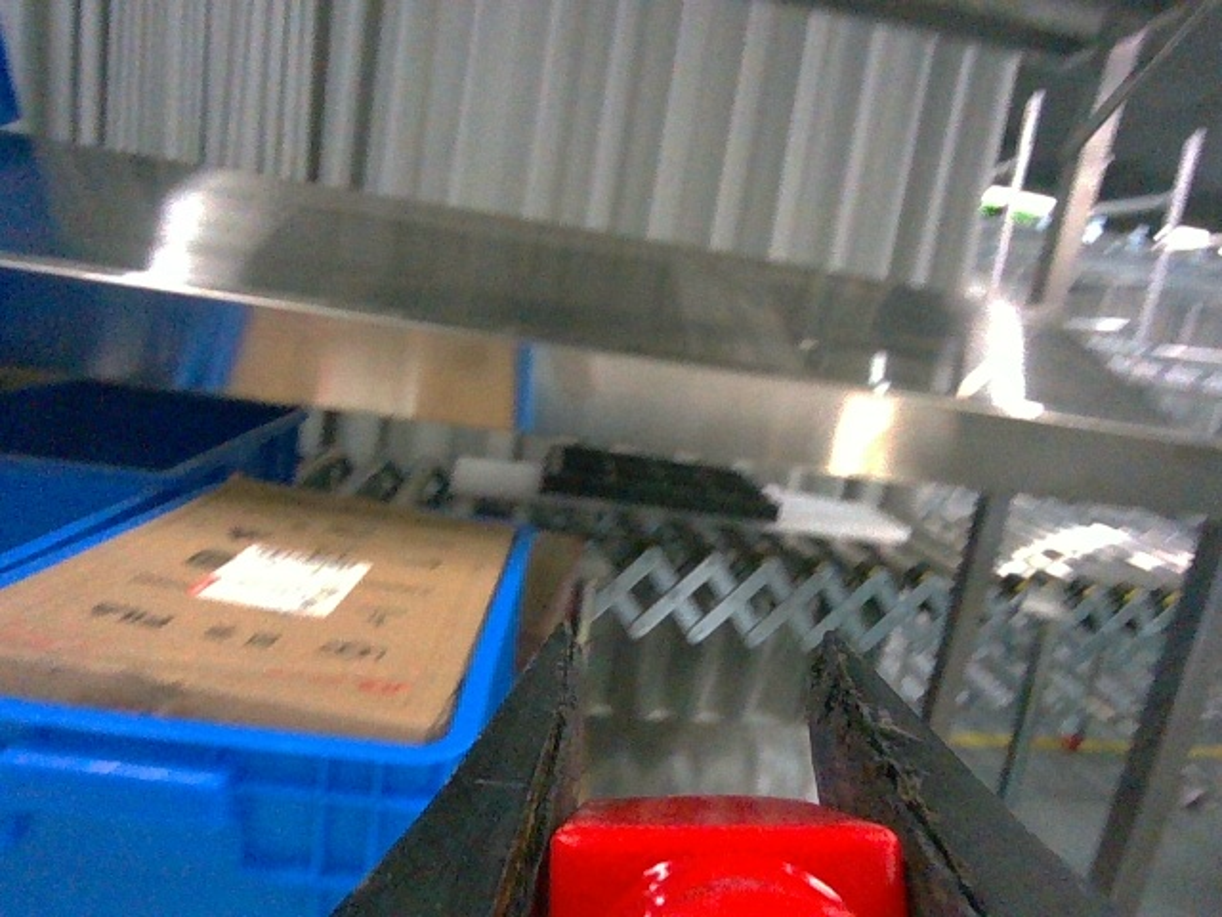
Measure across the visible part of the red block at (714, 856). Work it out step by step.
True span ≈ 3.4 cm
Edge pixels: (552, 856), (900, 856)
Span in the image = 900 - 552 = 348 px
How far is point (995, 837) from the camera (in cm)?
6.6
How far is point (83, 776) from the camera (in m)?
0.35
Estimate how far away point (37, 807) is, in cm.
35.2
